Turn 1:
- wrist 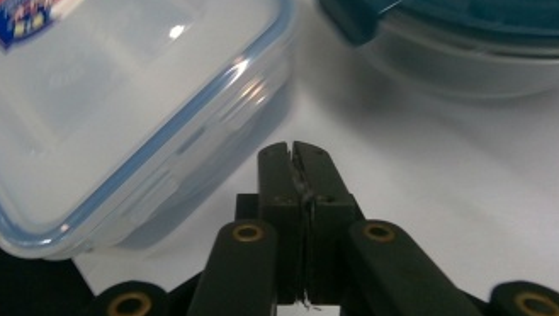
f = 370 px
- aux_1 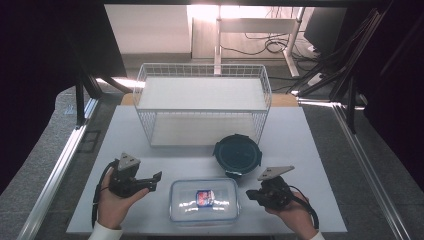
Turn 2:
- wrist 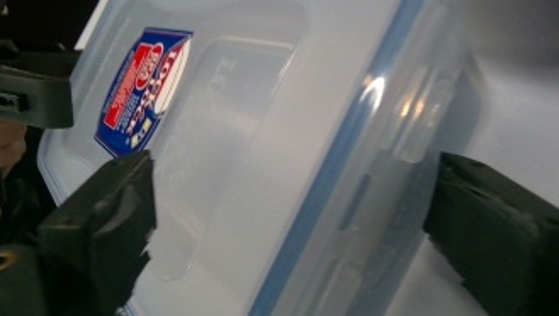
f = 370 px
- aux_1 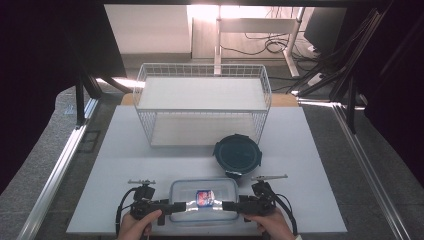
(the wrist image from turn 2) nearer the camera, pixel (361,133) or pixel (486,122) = pixel (361,133)
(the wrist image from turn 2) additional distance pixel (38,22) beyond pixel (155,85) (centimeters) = 82.8
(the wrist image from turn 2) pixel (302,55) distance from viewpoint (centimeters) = 8.9
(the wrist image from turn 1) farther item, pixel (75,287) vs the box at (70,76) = pixel (75,287)
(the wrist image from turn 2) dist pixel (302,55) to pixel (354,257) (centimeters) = 4.9
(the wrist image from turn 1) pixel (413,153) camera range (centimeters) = 16.7
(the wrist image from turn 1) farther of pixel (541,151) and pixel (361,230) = pixel (541,151)
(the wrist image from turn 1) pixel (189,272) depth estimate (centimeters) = 16.3
